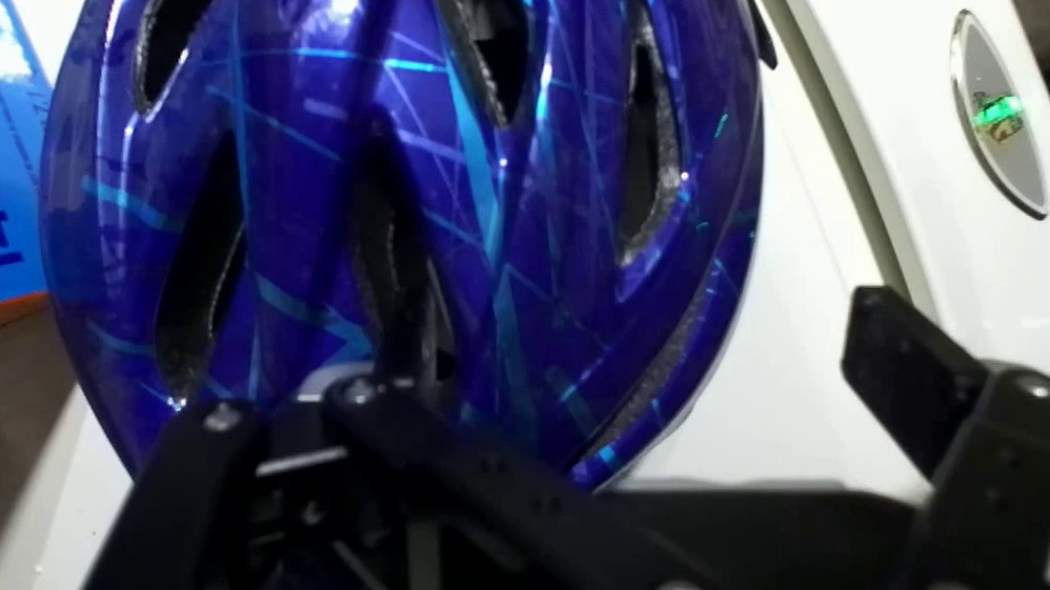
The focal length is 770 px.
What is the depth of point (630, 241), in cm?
17.2
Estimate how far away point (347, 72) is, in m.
0.148
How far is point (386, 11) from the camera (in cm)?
15.1
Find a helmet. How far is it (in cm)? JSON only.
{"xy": [403, 128], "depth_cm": 15.3}
